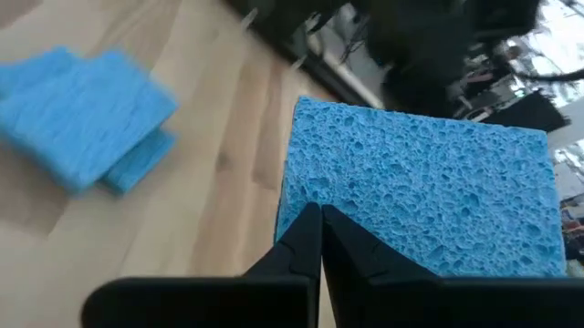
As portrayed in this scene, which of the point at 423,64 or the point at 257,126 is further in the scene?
the point at 257,126

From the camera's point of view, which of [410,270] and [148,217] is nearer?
[410,270]

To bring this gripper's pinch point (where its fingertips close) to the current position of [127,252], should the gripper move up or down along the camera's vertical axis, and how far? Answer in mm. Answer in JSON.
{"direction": "down", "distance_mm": 38}

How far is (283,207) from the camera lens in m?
0.110

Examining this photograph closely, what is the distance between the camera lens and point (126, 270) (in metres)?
0.185

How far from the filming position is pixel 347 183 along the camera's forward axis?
11.6 centimetres

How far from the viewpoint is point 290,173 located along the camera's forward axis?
0.115 meters

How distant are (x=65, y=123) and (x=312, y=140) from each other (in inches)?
5.97

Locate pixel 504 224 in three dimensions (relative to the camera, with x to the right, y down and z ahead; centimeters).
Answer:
(8.3, 2.3, 11.4)

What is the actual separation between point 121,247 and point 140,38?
0.670ft

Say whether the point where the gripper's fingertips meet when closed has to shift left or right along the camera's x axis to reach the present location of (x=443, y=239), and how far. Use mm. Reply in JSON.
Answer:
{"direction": "right", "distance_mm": 47}

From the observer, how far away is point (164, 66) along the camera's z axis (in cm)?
29.1

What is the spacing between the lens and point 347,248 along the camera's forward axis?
0.071 m

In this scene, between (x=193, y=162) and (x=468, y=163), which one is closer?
(x=468, y=163)

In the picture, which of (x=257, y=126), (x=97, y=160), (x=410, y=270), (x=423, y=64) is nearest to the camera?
(x=410, y=270)

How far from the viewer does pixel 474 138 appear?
0.413 feet

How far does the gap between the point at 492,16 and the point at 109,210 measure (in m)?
0.331

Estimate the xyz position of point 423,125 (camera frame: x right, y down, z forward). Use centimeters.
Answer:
(5.7, -1.7, 12.6)

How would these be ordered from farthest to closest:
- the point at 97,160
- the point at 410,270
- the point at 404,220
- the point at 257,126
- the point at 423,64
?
the point at 257,126 > the point at 423,64 > the point at 97,160 > the point at 404,220 > the point at 410,270

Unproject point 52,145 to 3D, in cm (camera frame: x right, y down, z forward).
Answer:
(-13.2, -1.1, 16.3)

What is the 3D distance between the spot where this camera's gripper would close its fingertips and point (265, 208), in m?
0.191

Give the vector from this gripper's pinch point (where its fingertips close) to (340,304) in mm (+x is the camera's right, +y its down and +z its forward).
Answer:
(3, 19, -31)

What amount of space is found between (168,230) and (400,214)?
169 mm

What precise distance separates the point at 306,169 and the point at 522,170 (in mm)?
91

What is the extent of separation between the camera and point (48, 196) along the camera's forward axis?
0.174 metres

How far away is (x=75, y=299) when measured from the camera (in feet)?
0.528

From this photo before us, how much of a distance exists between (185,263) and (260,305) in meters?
0.199
